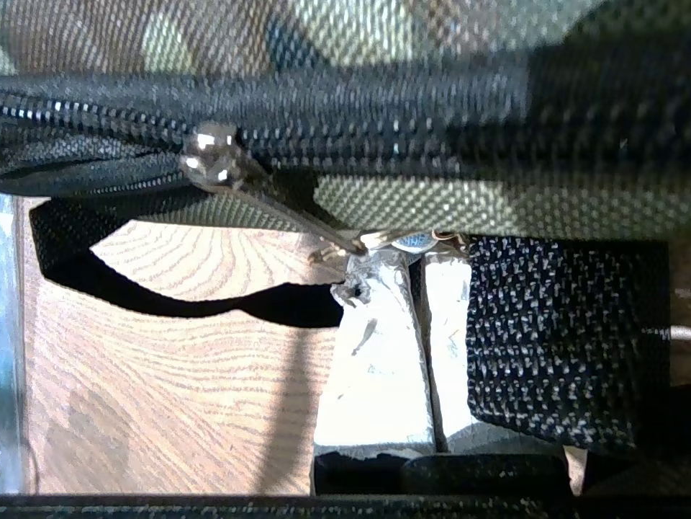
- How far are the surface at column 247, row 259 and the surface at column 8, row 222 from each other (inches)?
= 11.6
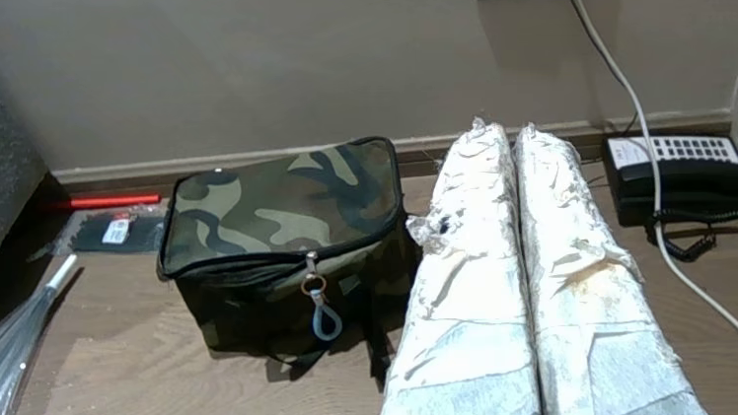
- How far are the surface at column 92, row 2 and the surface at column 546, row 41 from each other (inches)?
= 25.5
